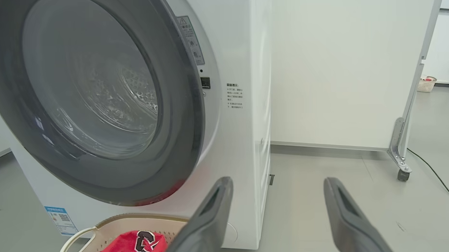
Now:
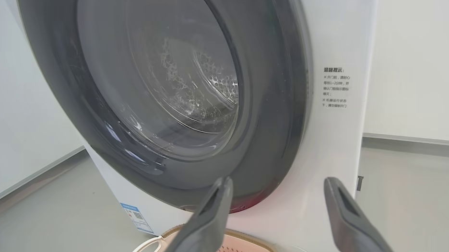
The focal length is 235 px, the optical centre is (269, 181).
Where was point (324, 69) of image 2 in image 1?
[227, 84]
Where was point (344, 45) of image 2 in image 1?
[236, 71]
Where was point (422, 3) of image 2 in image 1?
[304, 44]
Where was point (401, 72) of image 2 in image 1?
[295, 94]
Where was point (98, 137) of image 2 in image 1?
[32, 137]
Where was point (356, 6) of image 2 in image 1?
[240, 49]
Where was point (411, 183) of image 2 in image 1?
[310, 177]
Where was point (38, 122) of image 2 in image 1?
out of view
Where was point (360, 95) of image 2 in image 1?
[249, 101]
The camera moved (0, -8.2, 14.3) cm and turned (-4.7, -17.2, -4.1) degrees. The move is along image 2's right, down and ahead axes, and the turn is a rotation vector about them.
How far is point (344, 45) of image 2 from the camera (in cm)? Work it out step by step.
In image 1: (236, 71)
Lens distortion: small
Corrected for the turn = (236, 71) rotated by (4.7, 17.2, 4.1) degrees = (316, 46)
Disparity in x = 316 - 344 = -28 px
Pixels from centre = 316 - 269 = 47 px
Depth = (focal length * move right - pixels from centre * move ahead) / disparity = (235 * 0 - 47 * 14.3) / (-28) = (0 - 672.1) / (-28) = -672.1 / (-28) = 24.0 cm
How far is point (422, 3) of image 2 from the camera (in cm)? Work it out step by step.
In image 1: (304, 44)
Lens distortion: too large to triangulate
Depth by eye: about 63.7 cm
